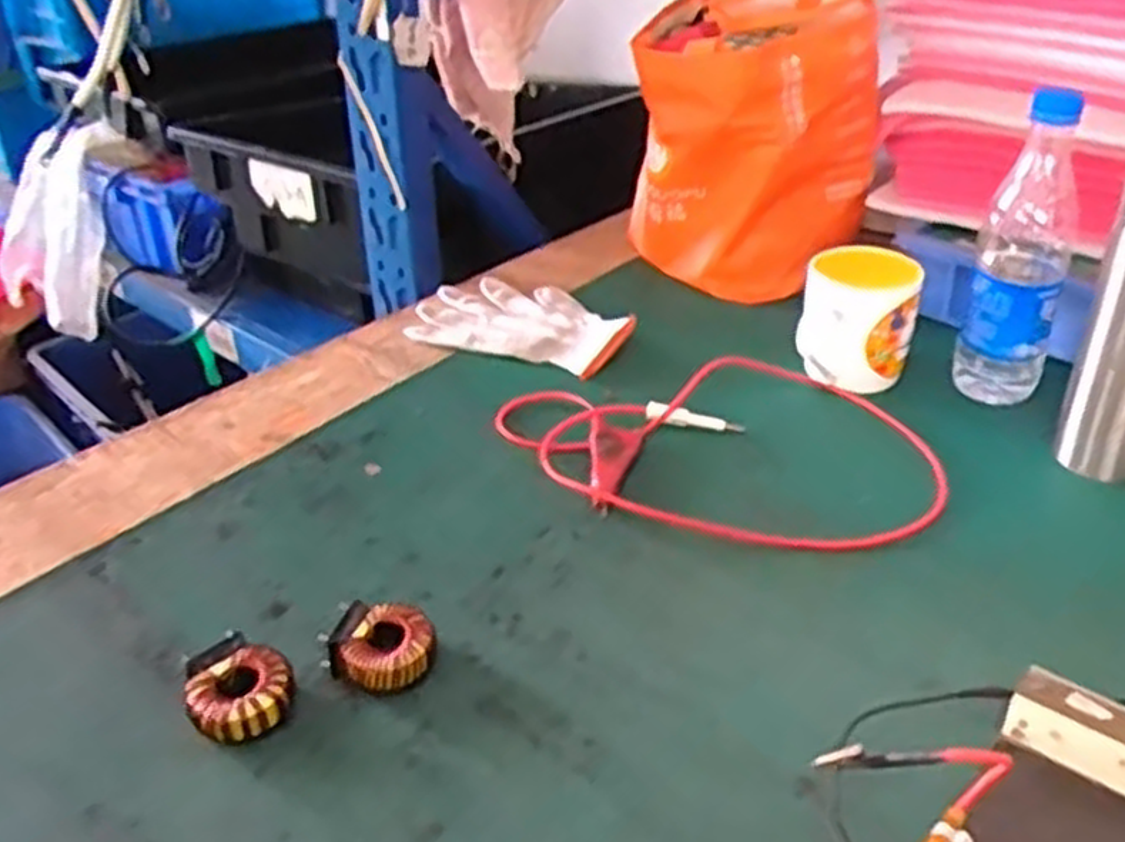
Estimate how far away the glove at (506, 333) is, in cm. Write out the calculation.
Opposite edges: (419, 302), (620, 348)
Real size: about 17.7 cm
Size in pixels = sqrt((620 - 419)^2 + (348 - 302)^2) = 206 px
Focal length: about 1020 px
Distance = focal length * real size / size in pixels = 1020 * 17.7 / 206 = 87.6 cm
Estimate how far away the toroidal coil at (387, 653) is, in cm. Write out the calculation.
Opposite edges: (324, 645), (437, 645)
Real size: about 6.0 cm
Size in pixels = 437 - 324 = 113 px
Distance = focal length * real size / size in pixels = 1020 * 6.0 / 113 = 54.2 cm
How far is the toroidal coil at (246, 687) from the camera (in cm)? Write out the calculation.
Opposite edges: (235, 630), (235, 745)
Real size: about 5.9 cm
Size in pixels = 745 - 630 = 115 px
Distance = focal length * real size / size in pixels = 1020 * 5.9 / 115 = 52.3 cm
